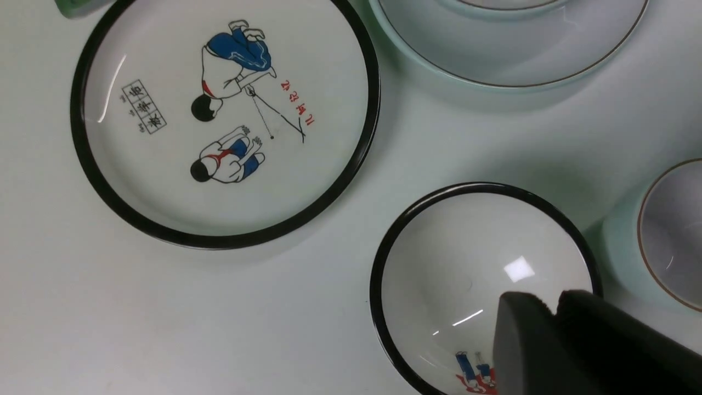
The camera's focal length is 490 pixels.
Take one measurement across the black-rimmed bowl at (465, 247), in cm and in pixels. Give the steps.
True size: about 11.1 cm
Edges: (393, 364), (550, 204)
Apparent size = sqrt((550 - 393)^2 + (364 - 204)^2) = 224 px
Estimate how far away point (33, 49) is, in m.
0.334
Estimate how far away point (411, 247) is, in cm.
27.0
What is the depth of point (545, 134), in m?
0.310
